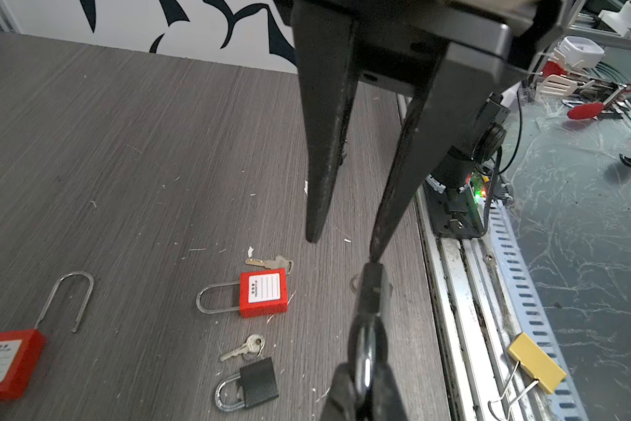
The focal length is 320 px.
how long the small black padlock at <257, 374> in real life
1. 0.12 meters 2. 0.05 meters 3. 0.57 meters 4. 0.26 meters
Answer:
2.
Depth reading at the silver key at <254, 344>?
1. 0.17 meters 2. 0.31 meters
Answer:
2.
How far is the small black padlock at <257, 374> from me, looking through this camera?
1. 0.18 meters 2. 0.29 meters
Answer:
2.
